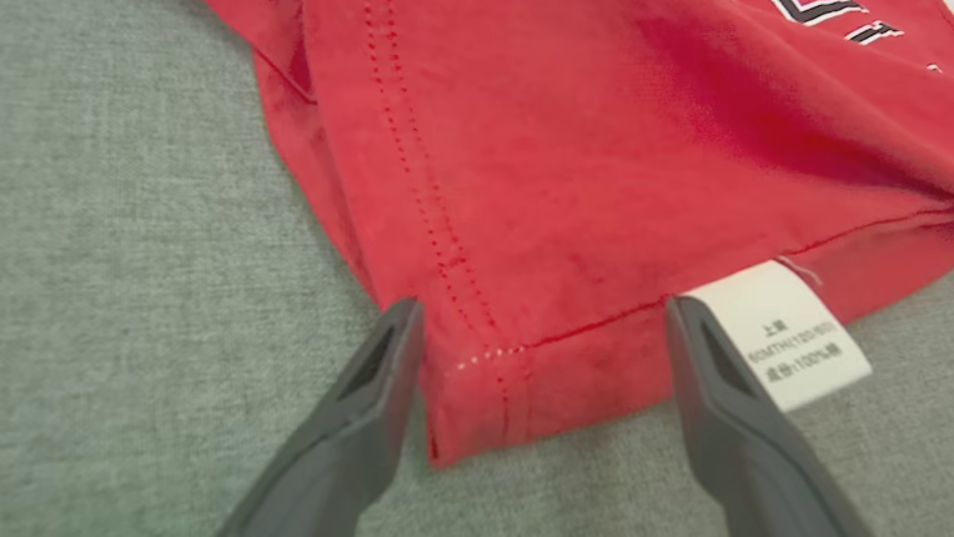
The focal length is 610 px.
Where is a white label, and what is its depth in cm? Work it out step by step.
Location: (801, 352)
Edge pixels: (735, 273), (831, 392)
Span in the image = sqrt((831 - 735)^2 + (392 - 273)^2) = 153 px
Real span: about 2.8 cm
Depth = focal length * real span / span in the image = 610 * 2.8 / 153 = 11.2 cm
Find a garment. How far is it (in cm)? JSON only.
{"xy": [622, 88], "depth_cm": 14.5}
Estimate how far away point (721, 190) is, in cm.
14.4
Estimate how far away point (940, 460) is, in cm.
13.2
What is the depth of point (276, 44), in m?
0.132
